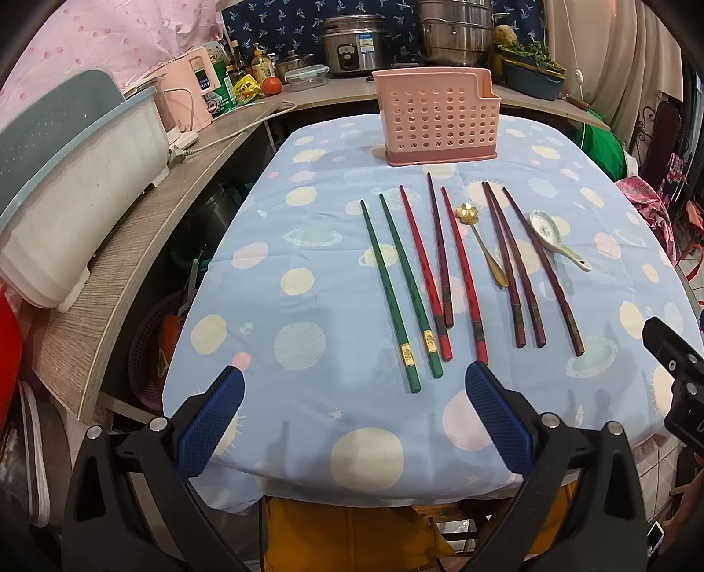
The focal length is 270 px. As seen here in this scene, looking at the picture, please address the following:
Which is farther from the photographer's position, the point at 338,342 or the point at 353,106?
the point at 353,106

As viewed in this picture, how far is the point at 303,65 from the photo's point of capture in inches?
32.70

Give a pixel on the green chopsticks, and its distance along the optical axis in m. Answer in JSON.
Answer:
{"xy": [391, 295], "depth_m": 0.243}

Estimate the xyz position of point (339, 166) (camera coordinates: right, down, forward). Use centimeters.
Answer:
(-2.1, -19.1, 40.6)

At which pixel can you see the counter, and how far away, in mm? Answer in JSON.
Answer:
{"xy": [165, 213], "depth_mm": 298}

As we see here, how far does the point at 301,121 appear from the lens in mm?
694

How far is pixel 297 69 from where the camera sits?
0.756 meters

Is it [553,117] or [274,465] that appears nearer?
[274,465]

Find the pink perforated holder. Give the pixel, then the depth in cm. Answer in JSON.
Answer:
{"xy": [436, 120], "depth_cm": 31.8}

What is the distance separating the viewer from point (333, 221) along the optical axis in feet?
1.059

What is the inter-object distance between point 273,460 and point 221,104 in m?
0.935

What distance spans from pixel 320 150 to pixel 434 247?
12.70 inches

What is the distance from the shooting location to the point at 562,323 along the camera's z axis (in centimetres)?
19.3

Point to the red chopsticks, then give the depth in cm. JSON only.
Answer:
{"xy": [425, 273], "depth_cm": 25.0}

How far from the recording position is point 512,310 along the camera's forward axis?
213mm

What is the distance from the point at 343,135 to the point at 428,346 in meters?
0.465

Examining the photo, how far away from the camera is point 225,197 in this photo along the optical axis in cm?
59.5

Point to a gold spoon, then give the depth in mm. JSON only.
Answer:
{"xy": [482, 243], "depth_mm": 265}

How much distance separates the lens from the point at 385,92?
0.960ft

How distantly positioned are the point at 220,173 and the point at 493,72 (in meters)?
0.925

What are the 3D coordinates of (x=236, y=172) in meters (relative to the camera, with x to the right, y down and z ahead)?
(-0.324, -0.315, 0.655)

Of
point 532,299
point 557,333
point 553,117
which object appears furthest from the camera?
point 553,117
